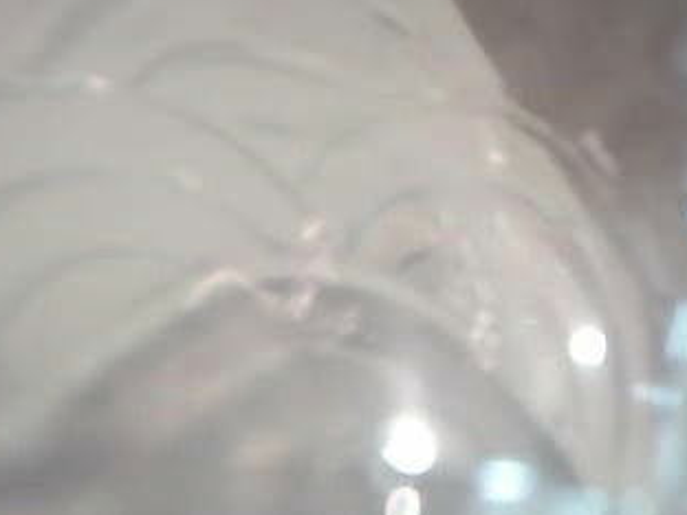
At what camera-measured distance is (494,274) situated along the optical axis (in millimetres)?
326

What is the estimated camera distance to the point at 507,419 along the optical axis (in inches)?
11.80

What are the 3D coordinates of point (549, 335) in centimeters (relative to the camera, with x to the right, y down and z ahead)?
(6.9, 2.6, 33.0)

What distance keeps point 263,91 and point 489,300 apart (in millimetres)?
95

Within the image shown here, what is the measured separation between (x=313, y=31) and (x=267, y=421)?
0.449ft

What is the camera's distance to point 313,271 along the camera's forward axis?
0.281 metres

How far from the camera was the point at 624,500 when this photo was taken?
12.68 inches

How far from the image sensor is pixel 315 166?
0.988 feet

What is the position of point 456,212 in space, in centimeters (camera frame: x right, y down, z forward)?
(3.7, -1.5, 32.7)

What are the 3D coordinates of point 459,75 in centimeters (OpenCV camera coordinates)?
(4.2, -6.5, 36.5)

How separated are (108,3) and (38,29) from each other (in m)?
0.025

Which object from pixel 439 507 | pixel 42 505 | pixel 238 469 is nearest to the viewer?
pixel 42 505

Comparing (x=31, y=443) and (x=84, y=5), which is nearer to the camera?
(x=31, y=443)

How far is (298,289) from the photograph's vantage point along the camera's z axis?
275mm

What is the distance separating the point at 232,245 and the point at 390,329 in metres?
0.053

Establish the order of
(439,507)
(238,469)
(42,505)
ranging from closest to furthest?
(42,505) < (238,469) < (439,507)

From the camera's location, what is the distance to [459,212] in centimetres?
32.8

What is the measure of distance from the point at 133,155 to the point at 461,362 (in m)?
0.111

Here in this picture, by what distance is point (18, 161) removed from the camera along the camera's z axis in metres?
0.240

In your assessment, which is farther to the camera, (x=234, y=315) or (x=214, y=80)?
(x=214, y=80)

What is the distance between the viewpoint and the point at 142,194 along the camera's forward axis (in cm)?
25.7

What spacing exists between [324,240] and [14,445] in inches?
4.38
